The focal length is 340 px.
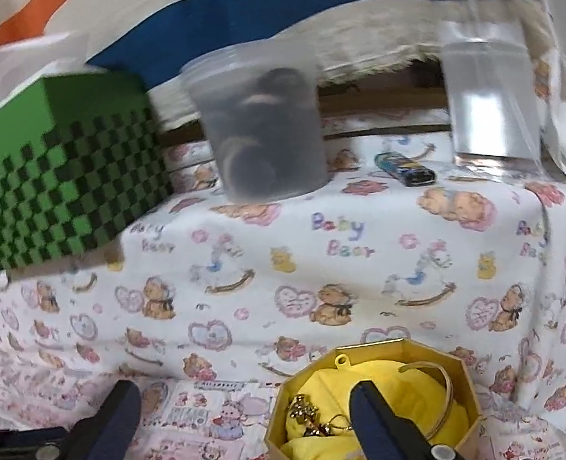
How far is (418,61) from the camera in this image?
21.3 centimetres

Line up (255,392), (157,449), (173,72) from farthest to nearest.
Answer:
(173,72)
(255,392)
(157,449)

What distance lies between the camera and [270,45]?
0.606 ft

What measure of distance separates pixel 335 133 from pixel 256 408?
236 millimetres

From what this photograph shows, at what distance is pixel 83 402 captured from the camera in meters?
0.245

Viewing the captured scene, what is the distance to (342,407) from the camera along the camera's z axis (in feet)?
0.630

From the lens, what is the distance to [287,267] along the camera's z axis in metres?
0.211

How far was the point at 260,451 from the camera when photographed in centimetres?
18.8

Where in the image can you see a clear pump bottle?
[486,82]

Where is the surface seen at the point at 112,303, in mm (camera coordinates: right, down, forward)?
(-141, 57, 249)

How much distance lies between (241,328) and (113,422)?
0.164m

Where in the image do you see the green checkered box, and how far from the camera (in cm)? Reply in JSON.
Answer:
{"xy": [55, 177], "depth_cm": 19.1}

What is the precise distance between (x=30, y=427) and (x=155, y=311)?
0.583ft

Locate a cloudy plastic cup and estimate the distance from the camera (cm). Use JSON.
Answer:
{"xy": [259, 121], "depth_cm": 20.5}

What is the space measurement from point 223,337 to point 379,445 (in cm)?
18.1

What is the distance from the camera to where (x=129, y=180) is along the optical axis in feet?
0.836

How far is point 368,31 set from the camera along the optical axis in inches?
7.91

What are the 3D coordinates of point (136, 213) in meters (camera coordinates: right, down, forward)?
(-0.119, -0.016, 0.260)

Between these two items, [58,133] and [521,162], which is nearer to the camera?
[58,133]

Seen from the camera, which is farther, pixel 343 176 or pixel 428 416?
pixel 343 176
